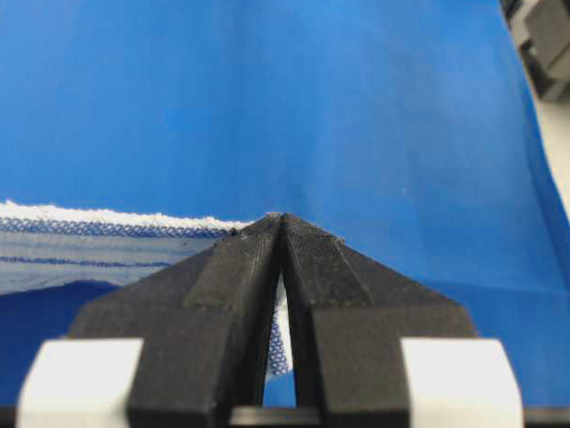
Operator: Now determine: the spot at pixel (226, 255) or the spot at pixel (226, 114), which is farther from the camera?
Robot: It would be the spot at pixel (226, 114).
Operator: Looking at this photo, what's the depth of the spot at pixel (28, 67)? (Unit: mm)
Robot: 334 mm, roughly.
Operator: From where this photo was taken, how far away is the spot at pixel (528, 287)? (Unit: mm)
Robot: 355 mm, roughly.
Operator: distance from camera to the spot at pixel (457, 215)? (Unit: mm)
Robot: 369 mm or so.
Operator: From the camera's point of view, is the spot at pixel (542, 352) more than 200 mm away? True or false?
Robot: True
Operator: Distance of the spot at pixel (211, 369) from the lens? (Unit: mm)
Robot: Maybe 81 mm.
